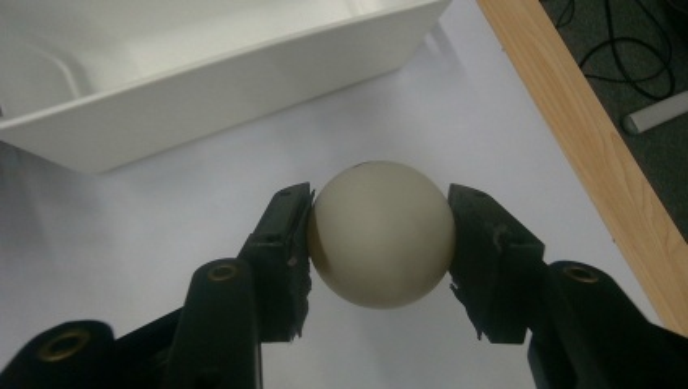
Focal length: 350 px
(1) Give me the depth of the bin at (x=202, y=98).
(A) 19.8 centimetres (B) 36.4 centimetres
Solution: (A) 19.8 centimetres
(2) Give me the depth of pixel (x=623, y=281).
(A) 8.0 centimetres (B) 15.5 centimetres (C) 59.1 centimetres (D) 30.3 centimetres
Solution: (D) 30.3 centimetres
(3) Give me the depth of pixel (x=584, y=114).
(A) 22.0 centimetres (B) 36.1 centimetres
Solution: (B) 36.1 centimetres
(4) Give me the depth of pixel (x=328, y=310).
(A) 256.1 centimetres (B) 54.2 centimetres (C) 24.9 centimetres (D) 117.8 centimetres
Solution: (C) 24.9 centimetres
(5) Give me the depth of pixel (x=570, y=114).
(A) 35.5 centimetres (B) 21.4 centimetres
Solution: (A) 35.5 centimetres
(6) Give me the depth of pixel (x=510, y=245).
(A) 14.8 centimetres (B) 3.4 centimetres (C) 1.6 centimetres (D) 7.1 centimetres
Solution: (D) 7.1 centimetres
